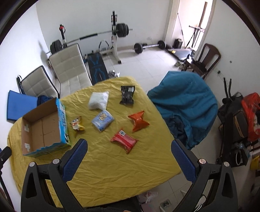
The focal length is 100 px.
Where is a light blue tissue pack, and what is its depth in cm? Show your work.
Pixel: (102, 121)
Opposite edges: (95, 127), (110, 113)
Size in pixels = √((110 - 95)² + (127 - 113)²) = 21 px
Physical size ≈ 9.4 cm
Distance = focal length × physical size / size in pixels = 100 × 9.4 / 21 = 44.8 cm
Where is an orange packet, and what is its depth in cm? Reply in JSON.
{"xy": [138, 122], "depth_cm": 44.5}
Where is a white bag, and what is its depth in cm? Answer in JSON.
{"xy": [98, 100], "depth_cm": 48.6}
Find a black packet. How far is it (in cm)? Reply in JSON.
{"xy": [127, 95], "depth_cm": 52.4}
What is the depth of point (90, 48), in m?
1.70
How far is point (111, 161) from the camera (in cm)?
39.8
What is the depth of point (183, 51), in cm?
227.5
